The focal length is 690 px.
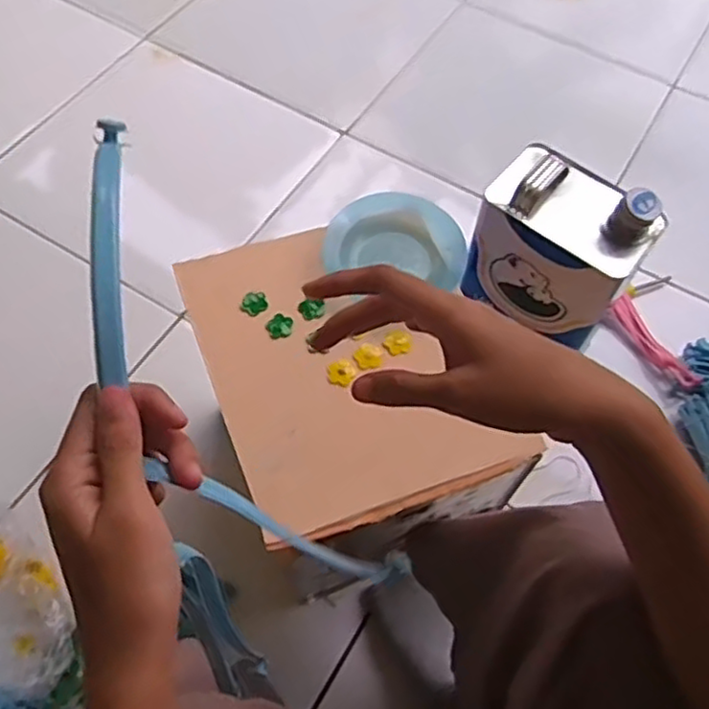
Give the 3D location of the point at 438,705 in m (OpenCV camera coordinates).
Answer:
(0.075, 0.313, 0.612)

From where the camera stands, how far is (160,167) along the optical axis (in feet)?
3.925

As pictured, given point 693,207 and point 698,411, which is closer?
point 698,411

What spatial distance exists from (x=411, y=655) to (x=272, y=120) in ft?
2.735

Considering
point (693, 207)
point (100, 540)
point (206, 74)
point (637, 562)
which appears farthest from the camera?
point (693, 207)

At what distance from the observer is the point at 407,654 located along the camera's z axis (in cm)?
66.3

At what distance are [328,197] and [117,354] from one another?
4.172 feet

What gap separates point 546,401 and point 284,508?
405 millimetres

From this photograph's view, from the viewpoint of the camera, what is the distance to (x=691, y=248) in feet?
4.242

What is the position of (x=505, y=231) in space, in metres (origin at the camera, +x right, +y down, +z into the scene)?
(0.153, -0.125, 0.698)

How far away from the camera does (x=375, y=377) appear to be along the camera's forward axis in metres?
0.317

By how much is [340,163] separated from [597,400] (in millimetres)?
1273

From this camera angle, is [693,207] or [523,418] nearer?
[523,418]

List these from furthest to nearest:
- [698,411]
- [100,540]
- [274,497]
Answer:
[698,411], [274,497], [100,540]

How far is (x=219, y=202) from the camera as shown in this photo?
4.003 feet

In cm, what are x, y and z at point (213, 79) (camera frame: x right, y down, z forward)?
(-22.6, -44.1, 110.2)

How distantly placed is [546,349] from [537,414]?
28 millimetres

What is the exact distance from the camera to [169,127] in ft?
3.785

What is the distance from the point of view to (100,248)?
0.281 metres

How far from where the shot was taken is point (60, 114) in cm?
110.5

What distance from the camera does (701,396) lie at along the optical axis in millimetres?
799

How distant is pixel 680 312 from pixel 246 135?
0.724 m
